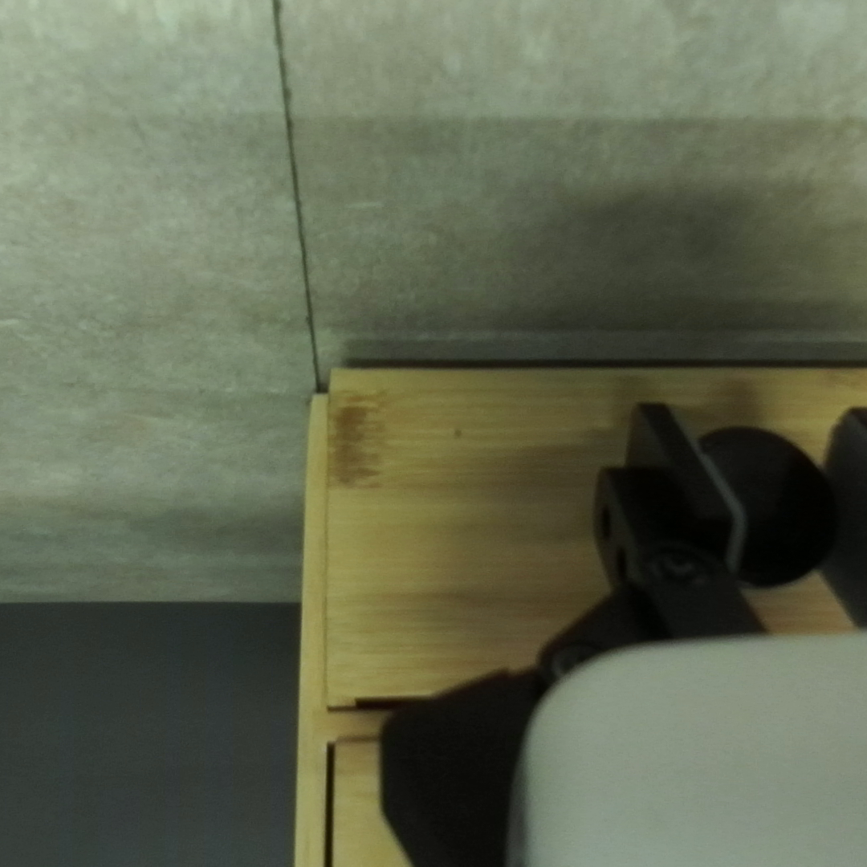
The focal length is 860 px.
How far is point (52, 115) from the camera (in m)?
0.128
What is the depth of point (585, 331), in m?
0.196
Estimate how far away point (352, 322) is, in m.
0.190
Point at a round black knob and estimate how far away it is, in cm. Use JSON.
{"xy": [770, 506], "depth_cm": 15.4}
